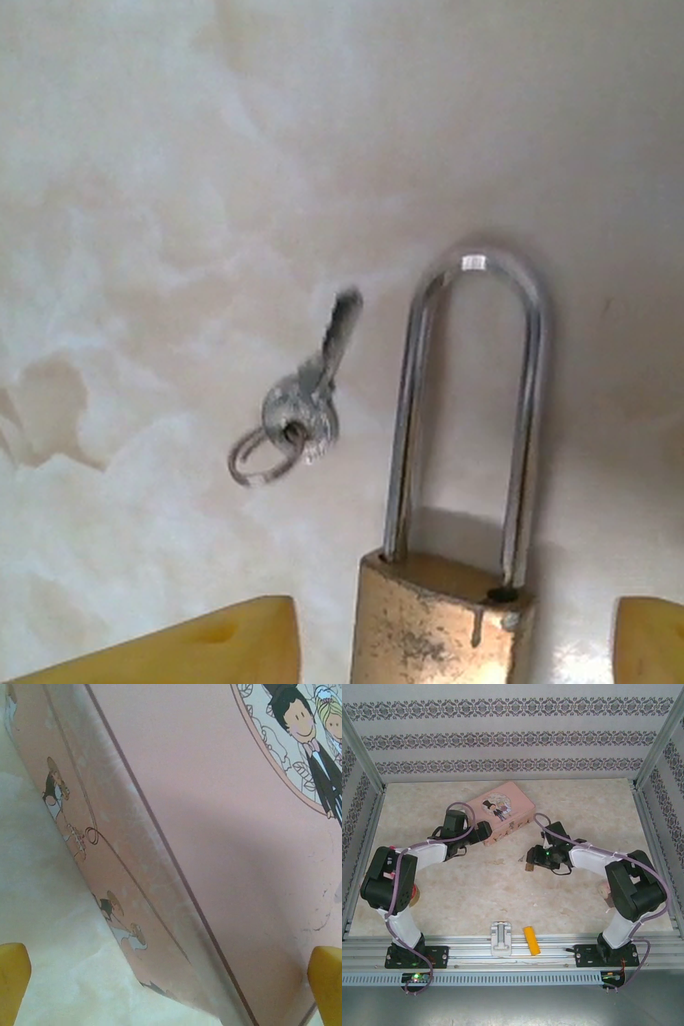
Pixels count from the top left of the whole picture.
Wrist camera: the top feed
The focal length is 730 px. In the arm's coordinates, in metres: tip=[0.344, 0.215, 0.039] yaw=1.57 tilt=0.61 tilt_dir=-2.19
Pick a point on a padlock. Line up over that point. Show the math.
Padlock: at (439, 651)
Going straight down, the gripper lands at: (535, 564)
Offset right in the image ≈ -0.012 m
Offset up in the image ≈ -0.013 m
Image right, in the arm's axes = (cos(yaw), sin(yaw)) = (cos(1.57), sin(1.57)) = (0.001, 1.000)
Image up, in the arm's axes = (-sin(yaw), cos(yaw)) = (-1.000, 0.001)
Move = offset right * image right + offset up * image up = -0.012 * (0.001, 1.000) + (-0.013) * (-1.000, 0.001) = (0.013, -0.012) m
Goal = tip + move = (0.344, 0.215) + (0.013, -0.012) = (0.357, 0.203) m
Length of the move = sqrt(0.013^2 + (-0.012)^2) = 0.018 m
Lined up already (within 0.02 m)? 0.018 < 0.02, so yes
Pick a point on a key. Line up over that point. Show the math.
Key: at (310, 393)
Going straight down, the gripper lands at: (535, 564)
Offset right in the image ≈ -0.046 m
Offset up in the image ≈ 0.024 m
Image right, in the arm's axes = (cos(yaw), sin(yaw)) = (cos(1.57), sin(1.57)) = (0.001, 1.000)
Image up, in the arm's axes = (-sin(yaw), cos(yaw)) = (-1.000, 0.001)
Move = offset right * image right + offset up * image up = -0.046 * (0.001, 1.000) + 0.024 * (-1.000, 0.001) = (-0.024, -0.046) m
Goal = tip + move = (0.344, 0.215) + (-0.024, -0.046) = (0.320, 0.169) m
Length of the move = sqrt((-0.024)^2 + (-0.046)^2) = 0.052 m
Lined up already (within 0.02 m)? 0.052 >= 0.02, so no
